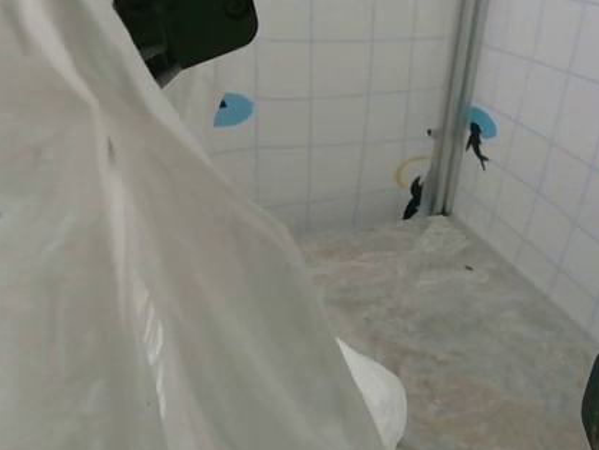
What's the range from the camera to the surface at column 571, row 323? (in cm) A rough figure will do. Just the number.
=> 72
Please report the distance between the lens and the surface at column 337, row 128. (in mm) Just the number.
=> 867
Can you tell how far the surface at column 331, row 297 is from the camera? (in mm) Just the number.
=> 742
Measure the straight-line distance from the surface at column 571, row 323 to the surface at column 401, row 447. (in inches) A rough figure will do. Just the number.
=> 12
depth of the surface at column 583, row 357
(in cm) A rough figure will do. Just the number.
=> 66
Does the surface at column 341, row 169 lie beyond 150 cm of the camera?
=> No.
